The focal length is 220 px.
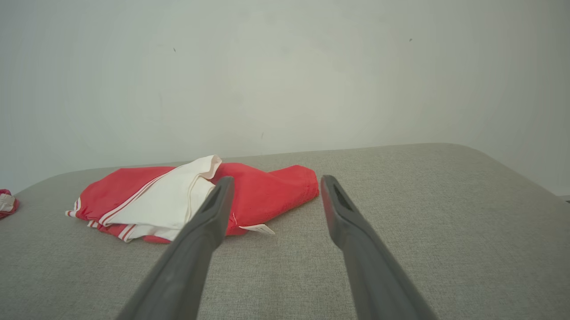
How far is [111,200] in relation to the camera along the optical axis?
315mm

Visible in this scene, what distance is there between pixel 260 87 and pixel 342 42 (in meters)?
0.226

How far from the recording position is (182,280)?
6.4cm

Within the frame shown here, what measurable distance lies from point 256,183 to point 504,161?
73.0cm

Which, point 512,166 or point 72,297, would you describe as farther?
point 512,166

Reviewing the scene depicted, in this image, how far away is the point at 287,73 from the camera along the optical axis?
55.0 centimetres

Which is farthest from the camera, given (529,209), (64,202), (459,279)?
(64,202)

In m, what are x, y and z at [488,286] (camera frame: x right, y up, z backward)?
(0.174, -0.096, -0.179)

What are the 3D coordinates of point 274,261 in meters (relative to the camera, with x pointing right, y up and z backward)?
(-0.013, -0.090, -0.229)

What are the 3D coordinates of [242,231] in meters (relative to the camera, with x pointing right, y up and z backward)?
(-0.051, -0.063, -0.250)

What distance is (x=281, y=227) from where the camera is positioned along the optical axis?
0.268 meters

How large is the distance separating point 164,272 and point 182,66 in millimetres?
637

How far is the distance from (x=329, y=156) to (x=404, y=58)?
0.322 m

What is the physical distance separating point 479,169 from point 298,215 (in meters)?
0.313

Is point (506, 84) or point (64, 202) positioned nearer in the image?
point (64, 202)

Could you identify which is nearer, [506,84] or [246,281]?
[246,281]

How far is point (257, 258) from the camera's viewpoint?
23.5 centimetres

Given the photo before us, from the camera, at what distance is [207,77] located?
569 millimetres

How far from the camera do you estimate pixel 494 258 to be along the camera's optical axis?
20.1 cm

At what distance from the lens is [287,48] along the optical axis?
52.5cm

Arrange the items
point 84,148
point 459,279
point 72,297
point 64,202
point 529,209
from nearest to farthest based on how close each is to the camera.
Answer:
point 459,279 < point 72,297 < point 529,209 < point 64,202 < point 84,148

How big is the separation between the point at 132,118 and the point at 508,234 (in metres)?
0.845

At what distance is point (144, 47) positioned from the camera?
550mm
